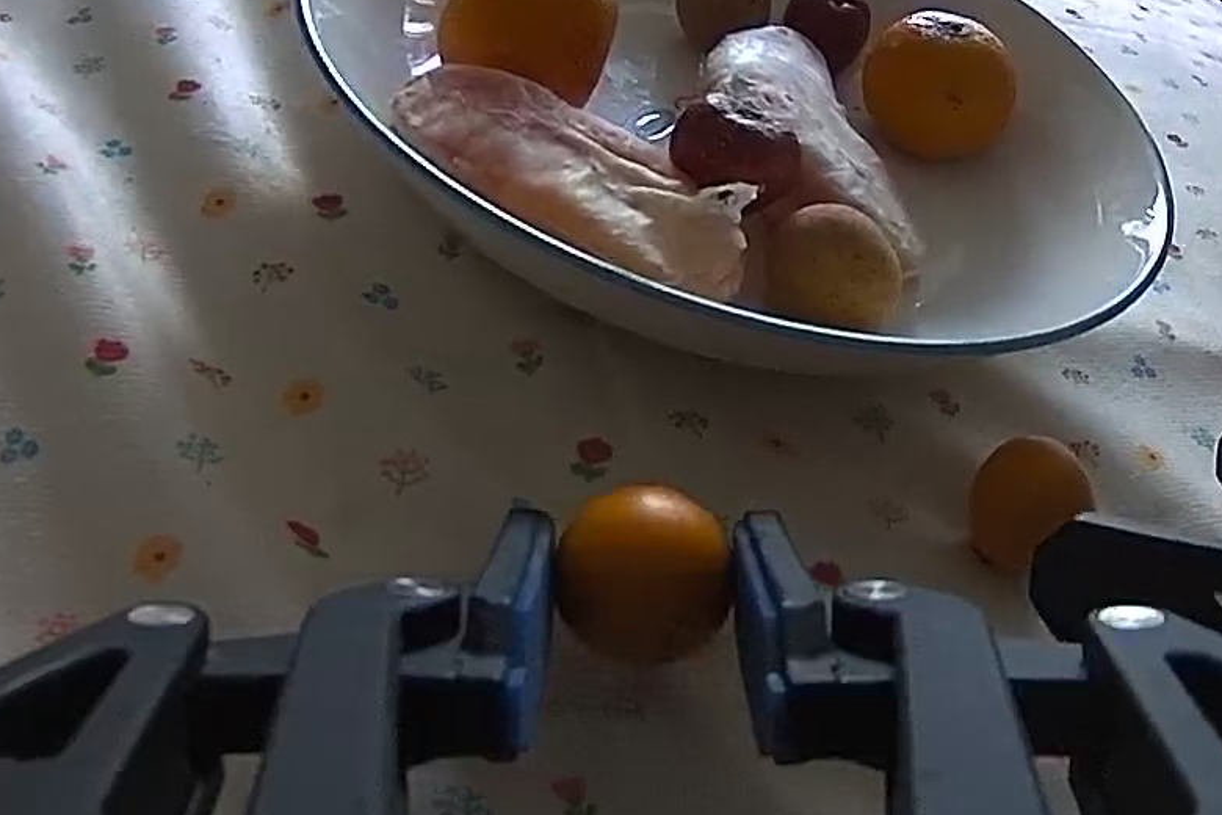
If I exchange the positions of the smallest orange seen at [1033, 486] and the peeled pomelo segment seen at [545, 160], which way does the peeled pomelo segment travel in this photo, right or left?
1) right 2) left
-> 1) right
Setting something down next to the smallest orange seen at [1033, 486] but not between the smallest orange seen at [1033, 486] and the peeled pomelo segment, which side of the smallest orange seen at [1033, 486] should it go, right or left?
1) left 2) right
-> 2) right
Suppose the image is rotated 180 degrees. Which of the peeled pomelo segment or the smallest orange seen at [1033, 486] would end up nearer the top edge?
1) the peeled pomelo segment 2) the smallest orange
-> 2) the smallest orange
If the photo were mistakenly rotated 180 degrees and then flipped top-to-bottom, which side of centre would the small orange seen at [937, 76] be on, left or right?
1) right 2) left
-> 2) left
